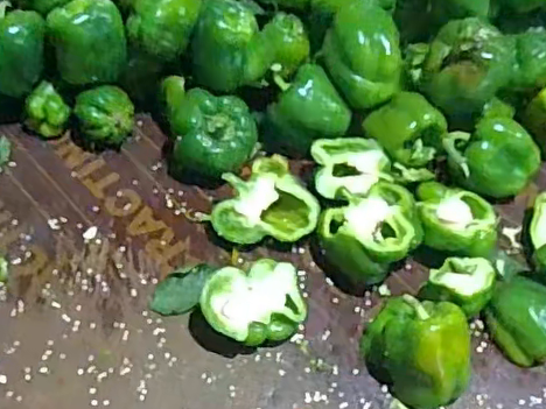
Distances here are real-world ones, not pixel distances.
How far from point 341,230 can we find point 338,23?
0.591 feet

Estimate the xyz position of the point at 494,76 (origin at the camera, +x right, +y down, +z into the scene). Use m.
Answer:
(0.186, -0.105, 0.585)

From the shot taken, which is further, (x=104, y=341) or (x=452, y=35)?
(x=452, y=35)

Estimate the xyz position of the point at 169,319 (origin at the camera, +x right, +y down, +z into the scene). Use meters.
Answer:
(-0.084, 0.094, 0.526)

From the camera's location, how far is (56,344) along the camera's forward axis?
50.7 centimetres

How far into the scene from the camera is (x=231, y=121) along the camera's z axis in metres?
0.590

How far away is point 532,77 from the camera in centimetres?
61.7

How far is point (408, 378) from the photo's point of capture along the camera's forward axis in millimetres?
481

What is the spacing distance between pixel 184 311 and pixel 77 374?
9.8 cm

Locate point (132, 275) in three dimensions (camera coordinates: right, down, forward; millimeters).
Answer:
(-118, 60, 547)

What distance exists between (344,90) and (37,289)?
31.2 centimetres

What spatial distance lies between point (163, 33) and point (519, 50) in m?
0.308

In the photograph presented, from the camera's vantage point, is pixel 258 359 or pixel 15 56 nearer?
pixel 258 359

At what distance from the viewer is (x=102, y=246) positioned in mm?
563

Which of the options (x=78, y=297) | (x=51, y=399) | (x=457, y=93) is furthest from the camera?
(x=457, y=93)

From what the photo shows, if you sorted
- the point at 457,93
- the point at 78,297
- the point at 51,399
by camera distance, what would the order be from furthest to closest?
the point at 457,93 → the point at 78,297 → the point at 51,399

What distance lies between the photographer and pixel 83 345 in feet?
1.665

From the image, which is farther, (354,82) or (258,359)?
(354,82)

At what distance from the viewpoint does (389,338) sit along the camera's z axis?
494 mm

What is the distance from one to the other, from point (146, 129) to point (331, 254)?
22.1cm

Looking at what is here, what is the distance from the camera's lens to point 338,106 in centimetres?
61.4

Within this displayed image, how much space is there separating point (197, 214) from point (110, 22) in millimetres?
175

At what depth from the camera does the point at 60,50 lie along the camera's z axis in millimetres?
582
